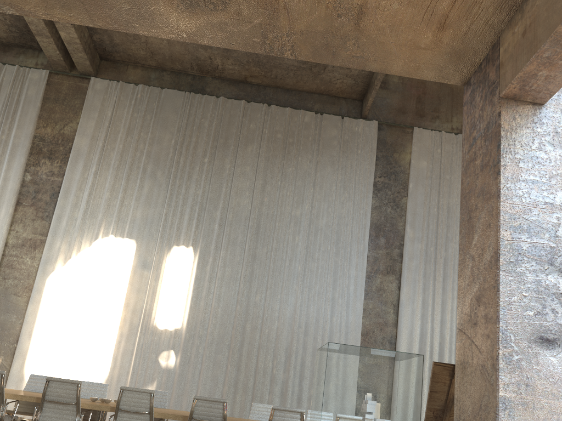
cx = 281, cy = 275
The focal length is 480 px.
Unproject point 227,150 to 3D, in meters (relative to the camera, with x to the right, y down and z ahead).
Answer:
(-1.38, -3.23, 12.44)

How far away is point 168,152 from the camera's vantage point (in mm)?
12289

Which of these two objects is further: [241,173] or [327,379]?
[327,379]

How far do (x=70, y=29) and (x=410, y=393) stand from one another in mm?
47815

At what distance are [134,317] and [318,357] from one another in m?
27.7

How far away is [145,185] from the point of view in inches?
473

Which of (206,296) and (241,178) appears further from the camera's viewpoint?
(241,178)

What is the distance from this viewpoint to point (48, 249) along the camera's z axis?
11.4 m

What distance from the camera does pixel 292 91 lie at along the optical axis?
13.2m

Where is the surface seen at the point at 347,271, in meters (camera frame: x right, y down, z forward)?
(1.63, -0.10, 11.88)

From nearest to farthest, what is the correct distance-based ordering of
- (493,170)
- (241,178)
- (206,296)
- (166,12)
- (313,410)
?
(493,170) → (166,12) → (206,296) → (241,178) → (313,410)

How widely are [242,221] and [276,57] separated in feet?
13.7

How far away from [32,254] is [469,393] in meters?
11.1

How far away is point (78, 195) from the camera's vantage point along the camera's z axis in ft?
38.8

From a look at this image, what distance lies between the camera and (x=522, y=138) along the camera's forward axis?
3347 mm

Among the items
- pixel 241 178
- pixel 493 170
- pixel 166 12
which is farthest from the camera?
pixel 241 178

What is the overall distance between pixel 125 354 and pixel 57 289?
226 cm

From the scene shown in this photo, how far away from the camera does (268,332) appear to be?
37.2 ft

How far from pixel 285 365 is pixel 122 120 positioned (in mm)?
7498

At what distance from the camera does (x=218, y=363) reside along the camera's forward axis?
11.1m

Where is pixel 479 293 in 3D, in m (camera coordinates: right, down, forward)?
(1.36, 0.12, 3.30)

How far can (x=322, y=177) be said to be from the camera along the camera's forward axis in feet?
40.8

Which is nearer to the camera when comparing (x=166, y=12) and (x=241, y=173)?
(x=166, y=12)
